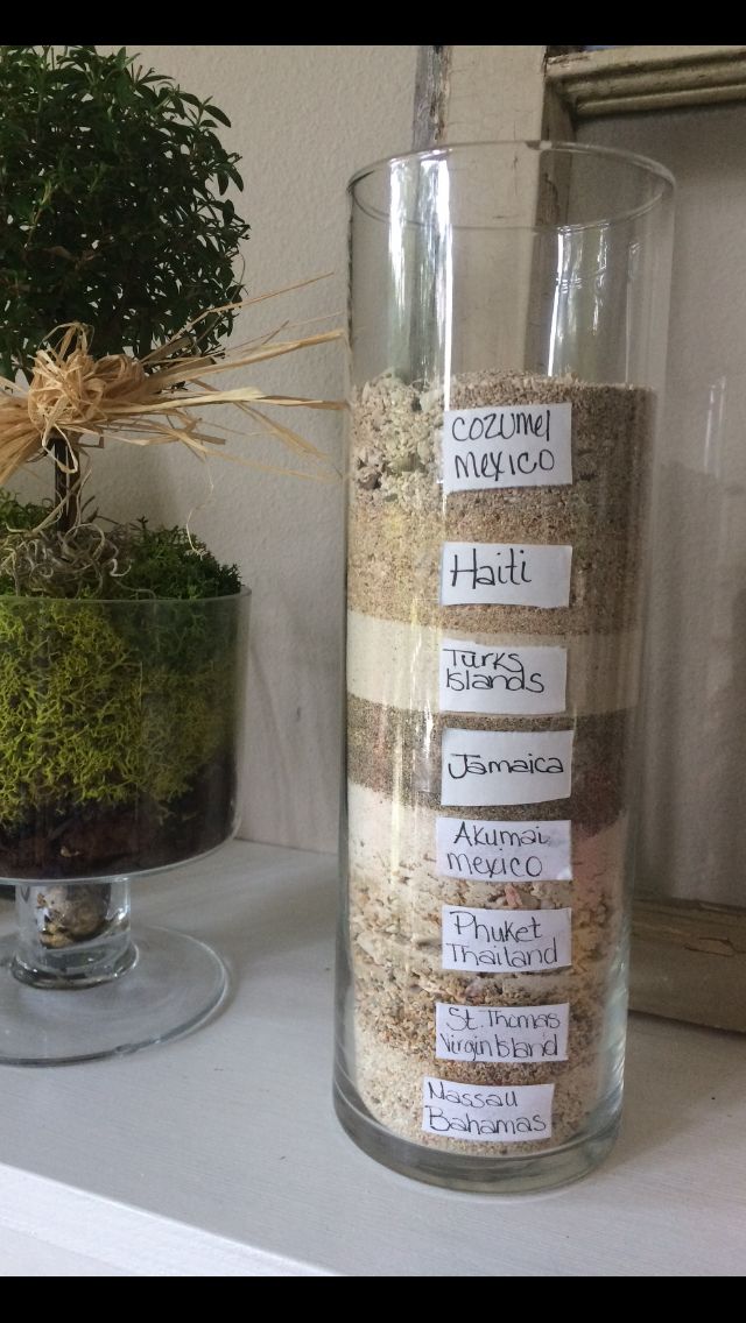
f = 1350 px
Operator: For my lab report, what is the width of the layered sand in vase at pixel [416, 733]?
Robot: 8.2 cm
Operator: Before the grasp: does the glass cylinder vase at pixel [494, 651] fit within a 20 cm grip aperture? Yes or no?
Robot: yes
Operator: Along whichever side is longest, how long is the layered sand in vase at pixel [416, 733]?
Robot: 22.7 cm
